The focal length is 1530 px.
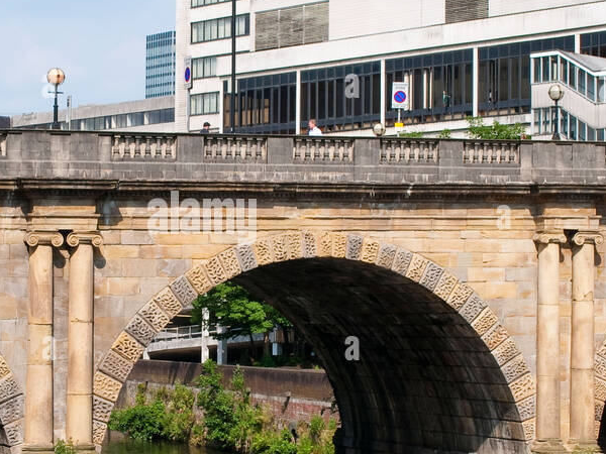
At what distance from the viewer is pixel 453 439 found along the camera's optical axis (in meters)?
45.8

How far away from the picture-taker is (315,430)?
62796 millimetres

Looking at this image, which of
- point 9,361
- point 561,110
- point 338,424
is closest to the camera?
point 9,361

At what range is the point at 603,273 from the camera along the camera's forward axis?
4287cm

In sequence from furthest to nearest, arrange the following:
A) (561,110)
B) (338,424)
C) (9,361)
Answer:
(561,110) → (338,424) → (9,361)

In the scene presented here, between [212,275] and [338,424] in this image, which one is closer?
[212,275]

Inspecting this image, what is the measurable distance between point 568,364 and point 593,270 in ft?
8.75

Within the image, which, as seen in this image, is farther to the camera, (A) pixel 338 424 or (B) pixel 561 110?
(B) pixel 561 110

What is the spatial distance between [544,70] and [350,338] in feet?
113

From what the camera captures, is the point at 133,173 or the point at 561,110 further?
the point at 561,110

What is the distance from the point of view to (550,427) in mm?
42104

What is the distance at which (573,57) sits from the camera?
3015 inches

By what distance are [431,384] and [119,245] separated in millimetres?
12794

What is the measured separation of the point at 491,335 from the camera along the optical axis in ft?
137

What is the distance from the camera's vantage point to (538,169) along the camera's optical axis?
4235 centimetres

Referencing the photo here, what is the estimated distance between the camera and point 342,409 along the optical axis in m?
52.6

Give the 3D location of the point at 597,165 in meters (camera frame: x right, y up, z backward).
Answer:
(8.13, 1.68, -42.97)

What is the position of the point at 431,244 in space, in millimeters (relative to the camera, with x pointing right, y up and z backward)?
(3448, -479, -41319)

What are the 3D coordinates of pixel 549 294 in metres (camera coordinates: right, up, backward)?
(6.68, -1.83, -41.91)

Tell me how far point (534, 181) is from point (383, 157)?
4254 millimetres

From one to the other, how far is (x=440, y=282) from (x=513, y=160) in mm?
4038

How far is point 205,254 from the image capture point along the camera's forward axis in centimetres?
3860

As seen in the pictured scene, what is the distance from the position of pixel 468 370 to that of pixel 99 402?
469 inches
